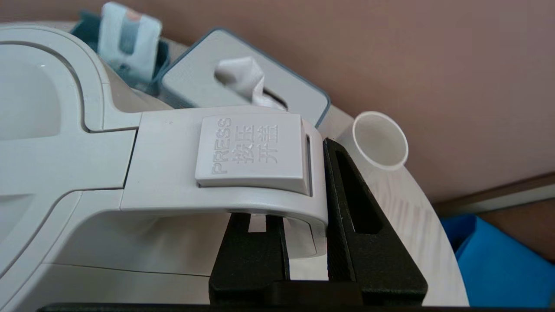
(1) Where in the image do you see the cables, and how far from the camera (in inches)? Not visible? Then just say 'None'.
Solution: None
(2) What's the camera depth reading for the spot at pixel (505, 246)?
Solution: Roughly 24.3 in.
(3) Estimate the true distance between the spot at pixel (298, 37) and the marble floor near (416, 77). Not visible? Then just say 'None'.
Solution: None
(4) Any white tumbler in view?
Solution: Yes.
